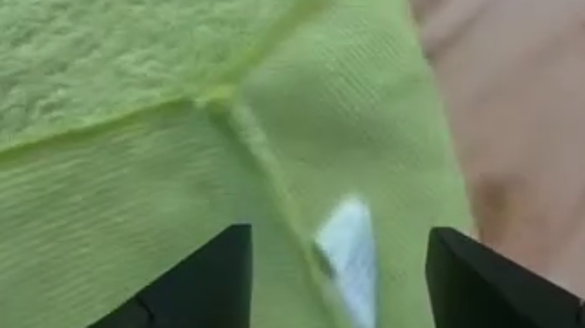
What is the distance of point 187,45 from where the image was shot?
0.525ft

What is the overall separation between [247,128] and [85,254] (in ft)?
0.178

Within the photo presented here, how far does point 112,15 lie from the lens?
153mm

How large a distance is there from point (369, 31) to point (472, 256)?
110 mm

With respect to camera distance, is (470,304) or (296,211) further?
(296,211)

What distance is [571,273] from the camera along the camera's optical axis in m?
0.207

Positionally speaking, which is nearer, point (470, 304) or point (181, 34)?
point (470, 304)

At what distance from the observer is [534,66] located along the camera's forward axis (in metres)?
0.212

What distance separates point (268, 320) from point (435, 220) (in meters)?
0.064

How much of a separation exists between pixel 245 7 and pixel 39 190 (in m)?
0.076

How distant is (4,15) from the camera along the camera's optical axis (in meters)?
0.143

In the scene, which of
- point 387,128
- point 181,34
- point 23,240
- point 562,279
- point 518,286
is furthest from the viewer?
point 562,279

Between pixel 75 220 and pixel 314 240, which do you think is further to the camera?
pixel 314 240

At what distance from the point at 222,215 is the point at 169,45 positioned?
0.049 meters

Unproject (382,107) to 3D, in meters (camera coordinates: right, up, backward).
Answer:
(0.028, 0.018, -0.181)

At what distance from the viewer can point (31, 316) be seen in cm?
13.7

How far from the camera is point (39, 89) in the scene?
5.68 inches

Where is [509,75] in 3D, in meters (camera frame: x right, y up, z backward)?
(0.079, 0.032, -0.206)

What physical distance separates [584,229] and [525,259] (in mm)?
31

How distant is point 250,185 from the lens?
0.532ft

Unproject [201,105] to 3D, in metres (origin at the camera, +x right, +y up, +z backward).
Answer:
(-0.025, 0.016, -0.159)

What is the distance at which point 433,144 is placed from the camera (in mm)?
189

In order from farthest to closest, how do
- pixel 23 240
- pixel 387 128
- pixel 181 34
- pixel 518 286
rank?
pixel 387 128
pixel 181 34
pixel 23 240
pixel 518 286
